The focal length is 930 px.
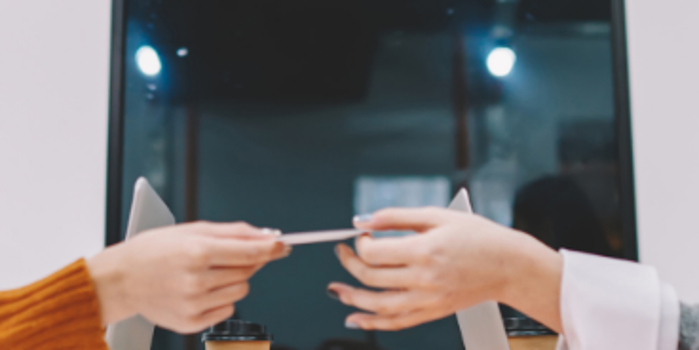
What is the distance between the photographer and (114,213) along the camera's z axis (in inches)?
75.3

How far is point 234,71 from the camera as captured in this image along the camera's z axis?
196 cm

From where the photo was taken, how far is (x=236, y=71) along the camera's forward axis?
1.96 metres

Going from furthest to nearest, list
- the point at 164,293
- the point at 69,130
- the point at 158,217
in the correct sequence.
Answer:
the point at 69,130, the point at 158,217, the point at 164,293

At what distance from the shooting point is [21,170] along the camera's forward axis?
193 centimetres

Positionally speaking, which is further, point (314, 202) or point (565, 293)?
point (314, 202)

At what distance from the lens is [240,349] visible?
3.86ft

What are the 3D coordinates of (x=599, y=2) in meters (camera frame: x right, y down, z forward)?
(0.54, -0.37, 2.01)

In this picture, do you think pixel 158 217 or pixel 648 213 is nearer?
pixel 158 217

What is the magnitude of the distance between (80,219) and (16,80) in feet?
1.08

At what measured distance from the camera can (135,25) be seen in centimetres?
195

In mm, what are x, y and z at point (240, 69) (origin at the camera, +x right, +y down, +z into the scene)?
(-234, -225, 1963)

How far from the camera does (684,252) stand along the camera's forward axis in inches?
77.8

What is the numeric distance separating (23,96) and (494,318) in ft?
4.17

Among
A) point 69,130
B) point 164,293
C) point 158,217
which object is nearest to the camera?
point 164,293

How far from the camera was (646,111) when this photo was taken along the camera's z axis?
1.99 m

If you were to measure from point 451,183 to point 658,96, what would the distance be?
1.57 feet

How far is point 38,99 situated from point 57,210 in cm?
24

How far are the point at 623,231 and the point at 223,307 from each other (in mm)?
1287

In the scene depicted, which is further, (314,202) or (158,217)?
(314,202)

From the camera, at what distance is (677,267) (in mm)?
1969

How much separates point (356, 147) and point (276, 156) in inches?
6.7

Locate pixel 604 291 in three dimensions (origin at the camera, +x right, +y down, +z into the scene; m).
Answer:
(0.23, 0.10, 0.85)
